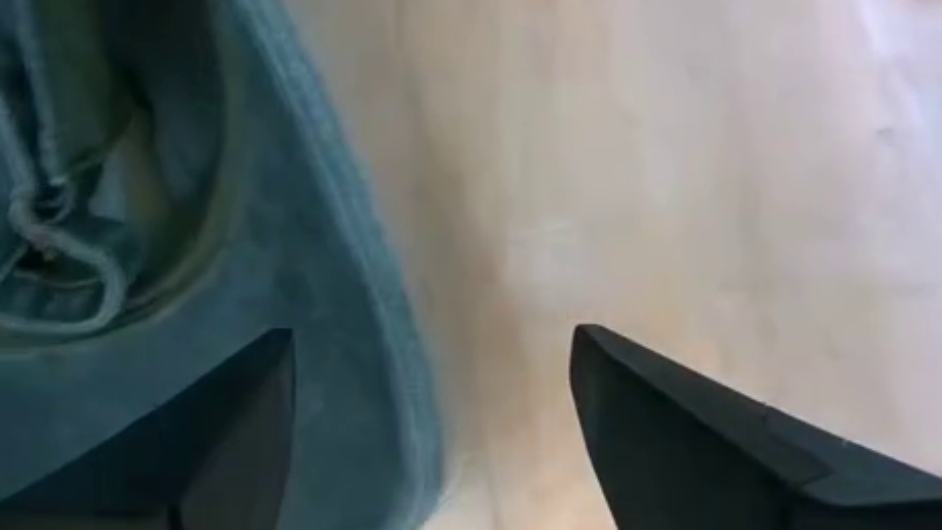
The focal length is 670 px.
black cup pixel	Not in the image.
